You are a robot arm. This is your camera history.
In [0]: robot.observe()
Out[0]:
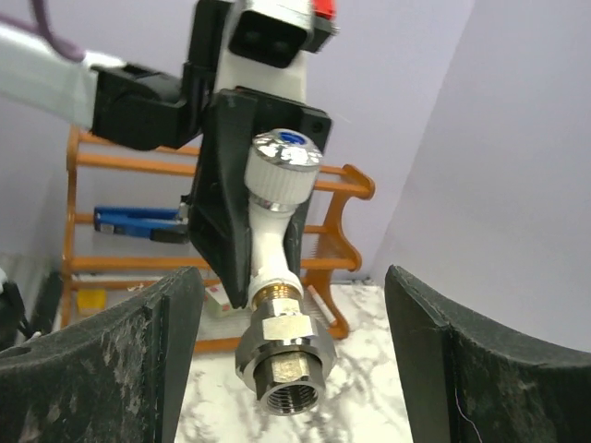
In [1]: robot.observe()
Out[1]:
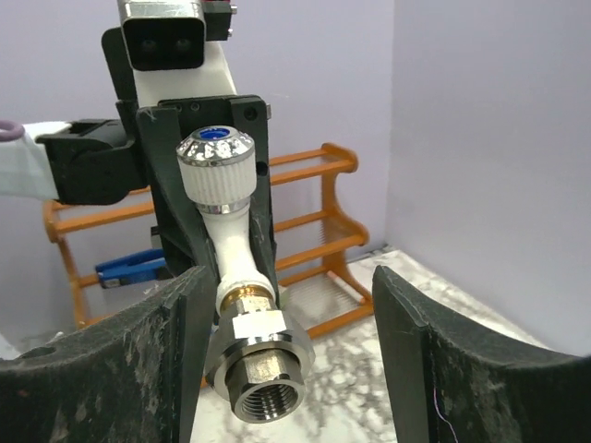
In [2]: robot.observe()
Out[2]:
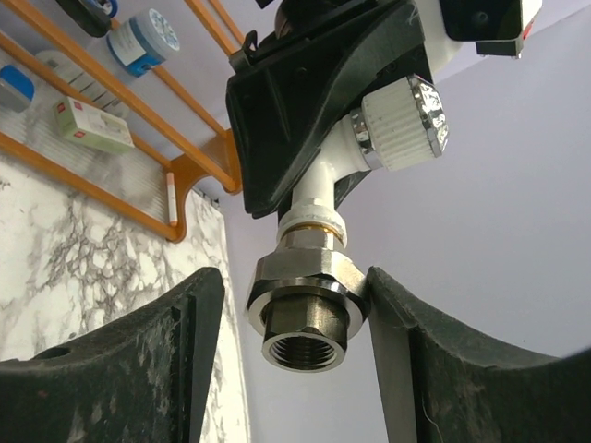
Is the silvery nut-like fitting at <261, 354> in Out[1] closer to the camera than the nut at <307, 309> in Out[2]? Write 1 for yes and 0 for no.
0
